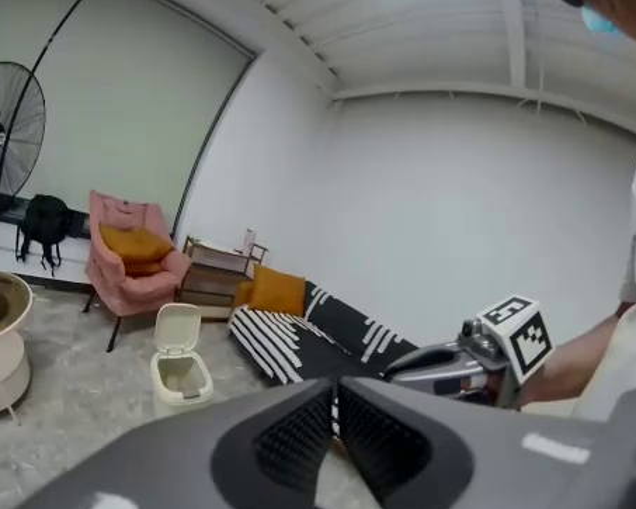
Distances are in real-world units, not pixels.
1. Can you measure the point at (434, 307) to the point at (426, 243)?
1.5 feet
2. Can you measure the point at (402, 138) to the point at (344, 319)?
5.5 feet
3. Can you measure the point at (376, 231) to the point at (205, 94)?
6.7 feet
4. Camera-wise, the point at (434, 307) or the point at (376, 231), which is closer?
the point at (434, 307)
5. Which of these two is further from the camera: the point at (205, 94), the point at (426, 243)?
the point at (205, 94)
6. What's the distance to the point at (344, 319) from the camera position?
5.4 feet
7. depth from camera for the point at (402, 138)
5.7 feet
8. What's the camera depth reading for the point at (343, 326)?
5.3 feet
